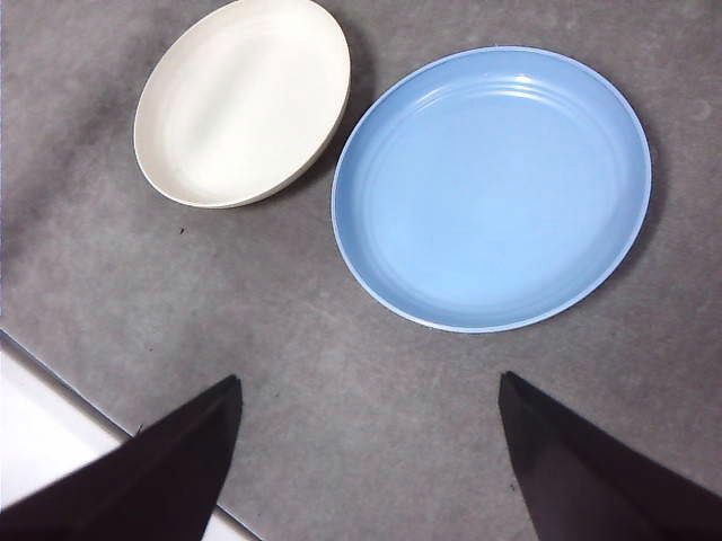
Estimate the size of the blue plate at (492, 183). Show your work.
Physical size: about 19.7 cm
Opposite edges: (333, 189), (650, 189)
Apparent size = 650 - 333 = 317 px
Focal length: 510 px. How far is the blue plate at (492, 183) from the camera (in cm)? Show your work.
Depth = focal length * physical size / apparent size = 510 * 19.7 / 317 = 31.7 cm
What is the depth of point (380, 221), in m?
0.359
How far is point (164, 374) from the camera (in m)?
0.386
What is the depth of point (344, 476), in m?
0.321
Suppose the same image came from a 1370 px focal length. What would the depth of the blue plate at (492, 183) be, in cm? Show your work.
Depth = focal length * physical size / apparent size = 1370 * 19.7 / 317 = 85.1 cm
